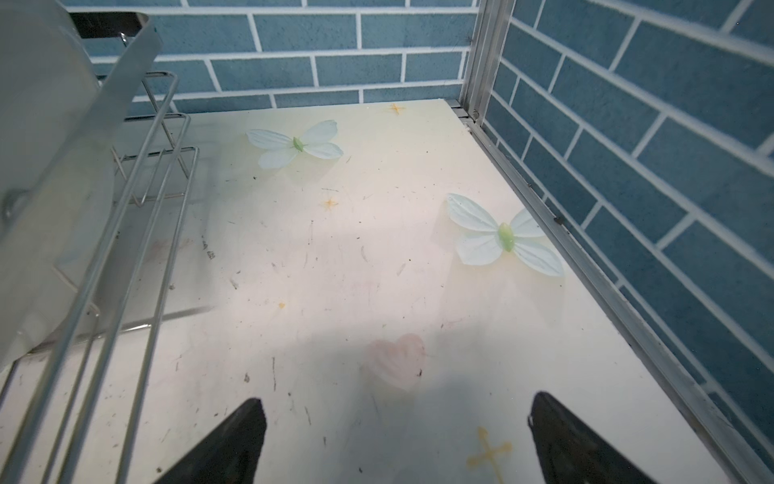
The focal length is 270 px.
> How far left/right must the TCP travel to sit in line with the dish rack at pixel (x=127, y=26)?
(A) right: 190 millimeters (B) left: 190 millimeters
B
